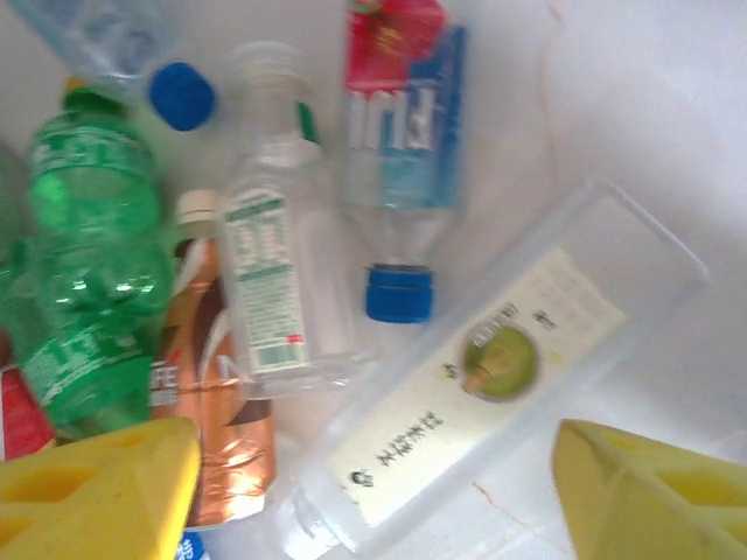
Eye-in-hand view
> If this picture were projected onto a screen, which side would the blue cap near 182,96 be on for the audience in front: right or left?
Left.
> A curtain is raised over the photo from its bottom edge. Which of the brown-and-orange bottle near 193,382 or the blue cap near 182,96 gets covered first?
The brown-and-orange bottle.
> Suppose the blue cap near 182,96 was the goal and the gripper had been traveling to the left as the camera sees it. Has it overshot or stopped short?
Stopped short.
